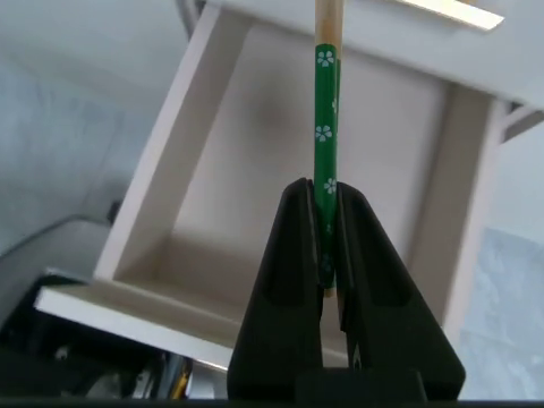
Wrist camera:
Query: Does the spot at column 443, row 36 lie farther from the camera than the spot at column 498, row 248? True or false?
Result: false
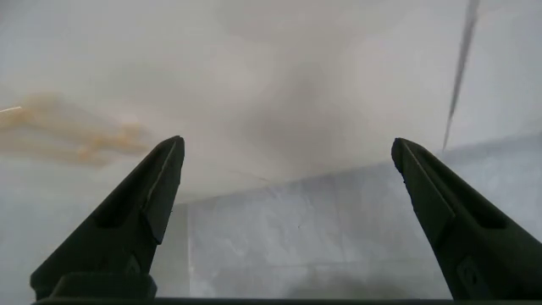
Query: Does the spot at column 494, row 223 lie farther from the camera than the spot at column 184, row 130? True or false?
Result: false
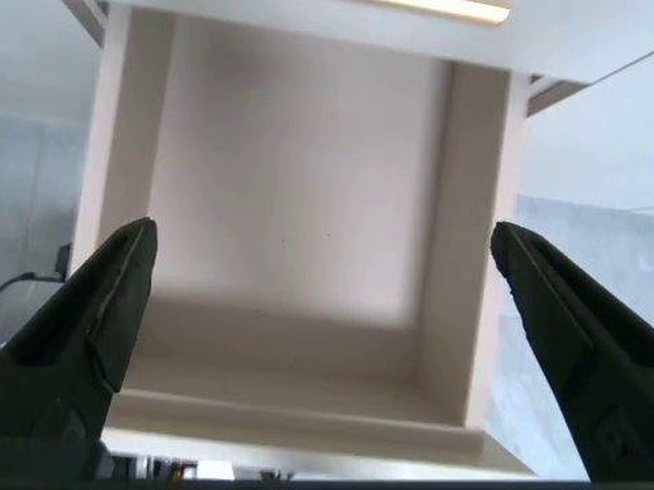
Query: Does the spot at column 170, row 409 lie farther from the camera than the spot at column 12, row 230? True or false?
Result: false
